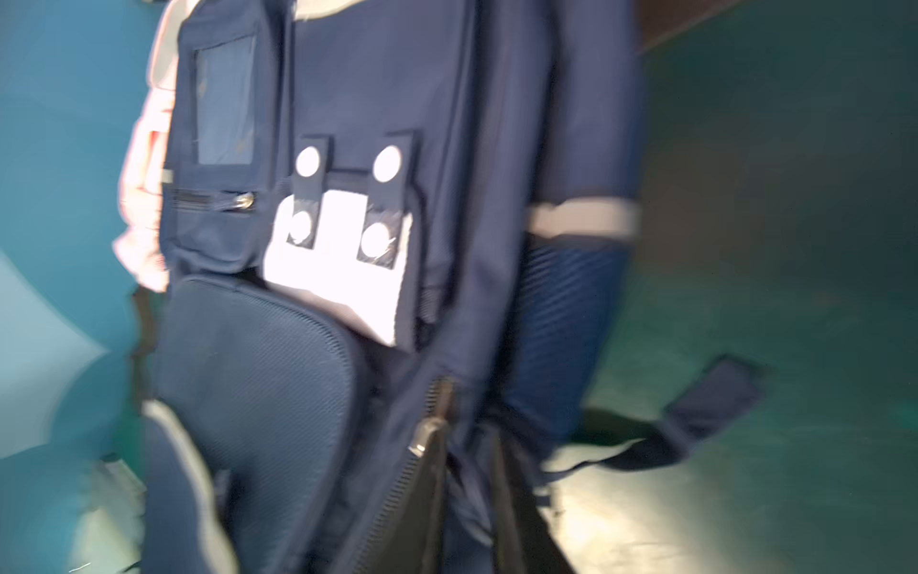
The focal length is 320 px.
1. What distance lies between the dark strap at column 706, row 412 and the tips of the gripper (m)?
roughly 0.166 m
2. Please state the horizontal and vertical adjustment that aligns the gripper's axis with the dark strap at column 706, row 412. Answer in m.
right by 0.140 m, down by 0.056 m
